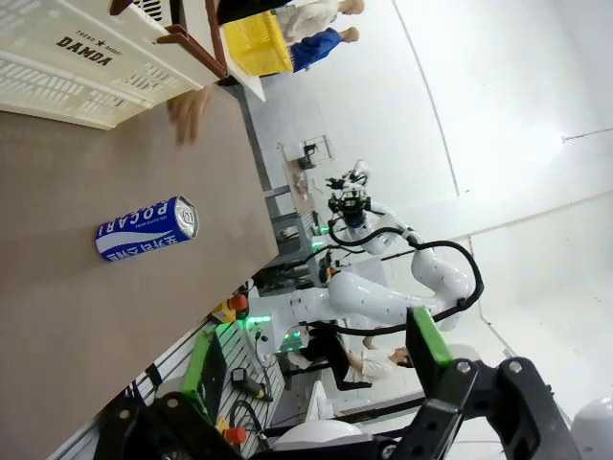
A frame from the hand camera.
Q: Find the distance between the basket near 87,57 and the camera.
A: 24.7 centimeters.
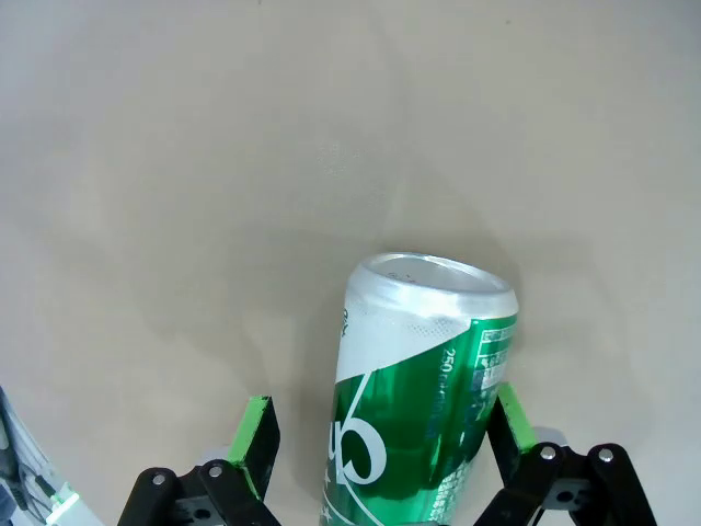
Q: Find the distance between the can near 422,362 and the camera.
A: 10.5 centimeters.
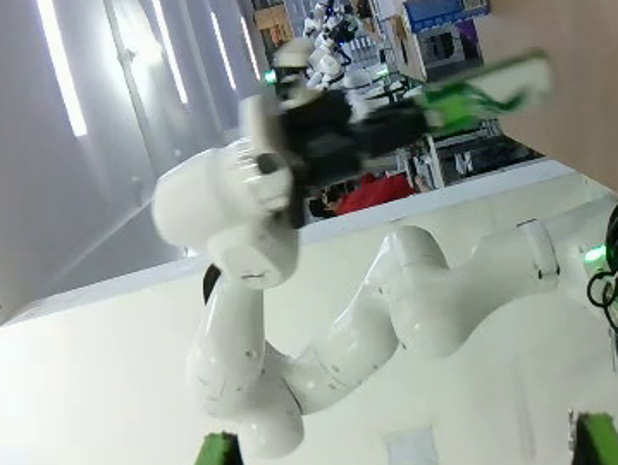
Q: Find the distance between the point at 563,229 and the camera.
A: 87.3 centimeters.
